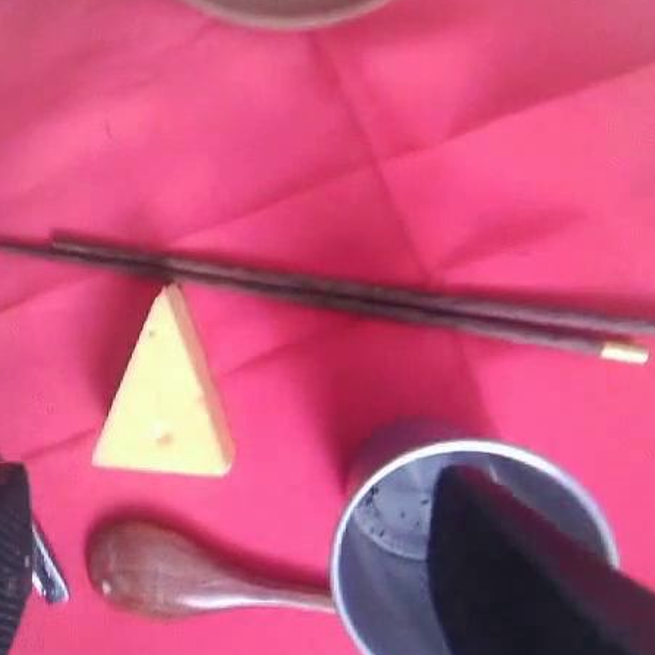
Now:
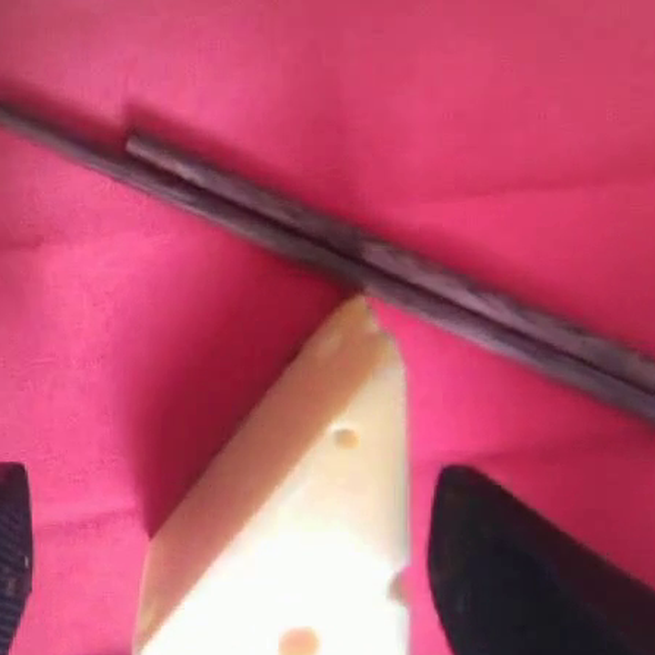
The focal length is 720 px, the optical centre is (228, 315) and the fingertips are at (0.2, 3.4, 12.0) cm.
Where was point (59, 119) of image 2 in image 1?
[23, 241]
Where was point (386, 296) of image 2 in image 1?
[185, 281]
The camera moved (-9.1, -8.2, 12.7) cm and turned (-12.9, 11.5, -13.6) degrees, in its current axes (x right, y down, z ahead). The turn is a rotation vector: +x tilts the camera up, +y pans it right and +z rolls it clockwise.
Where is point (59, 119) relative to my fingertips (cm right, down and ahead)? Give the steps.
Same point in image 1: (23, 241)
Lens distortion: small
With the camera's turn undone = (23, 241) rotated by (12.9, -11.5, 13.6) degrees = (-114, -16)
Disparity in x = -114 - 59 = -173 px
Pixels from centre = -114 - 228 = -342 px
Depth = (focal length · move right - pixels from centre · move ahead) / disparity = (720 · (-9.1) - (-342) · 12.7) / (-173) = (-6552 - (-4343.4)) / (-173) = -2208.6 / (-173) = 12.8 cm
Right of the camera = (x - centre x) · depth / focal length = (59 - 228) · 12.8 / 720 = -3.0 cm
Down from the camera = (y - centre y) · depth / focal length = (119 - 315) · 12.8 / 720 = -3.5 cm
From the fingertips = (right, down, depth) - fingertips = (-3.0, -3.5, 12.8) - (0.2, 3.4, 12.0) = (-3.2, -6.9, 0.8) cm
Between the fingers? no
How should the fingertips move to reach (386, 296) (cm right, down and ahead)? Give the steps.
Same point in image 1: (185, 281)
Lens distortion: small
With the camera's turn undone = (185, 281) rotated by (12.9, -11.5, 13.6) degrees = (63, 83)
Disparity in x = 63 - 386 = -323 px
Pixels from centre = 63 - 228 = -165 px
Depth = (focal length · move right - pixels from centre · move ahead) / disparity = (720 · (-9.1) - (-165) · 12.7) / (-323) = (-6552 - (-2095.5)) / (-323) = -4456.5 / (-323) = 13.8 cm
Right of the camera = (x - centre x) · depth / focal length = (386 - 228) · 13.8 / 720 = 3.0 cm
Down from the camera = (y - centre y) · depth / focal length = (296 - 315) · 13.8 / 720 = -0.4 cm
From the fingertips = (right, down, depth) - fingertips = (3.0, -0.4, 13.8) - (0.2, 3.4, 12.0) = (2.8, -3.8, 1.8) cm
Between the fingers? no
